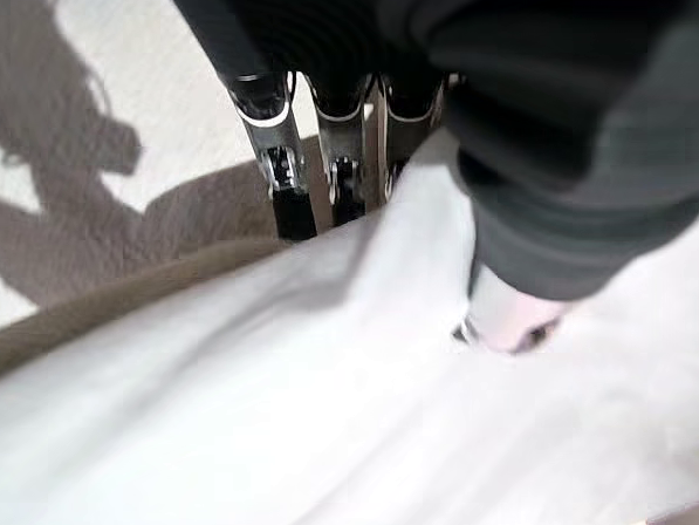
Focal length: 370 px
Operator: Depth of point (646, 210) from the viewer?
(A) 1.9 cm
(B) 6.7 cm
(C) 1.0 cm
(D) 3.5 cm
Robot: B
Operator: Tell me the distance from the camera to point (504, 252).
(A) 8.9 cm
(B) 15.9 cm
Robot: A
Operator: Between point (504, 252) and point (214, 53), how far is it?
(A) 8.0 cm
(B) 14.2 cm
Robot: A
Operator: From the camera's point of view, is point (590, 144) or point (214, 53) farther away?
(A) point (590, 144)
(B) point (214, 53)
Robot: B
Operator: Order point (73, 438) and point (356, 59) by distance to the camera: which is closest?
(A) point (73, 438)
(B) point (356, 59)
Robot: B
Operator: Find the distance between point (526, 217) and the camera.
(A) 13.0 cm
(B) 7.5 cm
Robot: B
Operator: Estimate how far point (73, 438) lies from point (646, 210) in the physical scene.
(A) 7.6 cm
(B) 15.5 cm
(C) 31.7 cm
(D) 64.8 cm
Robot: B
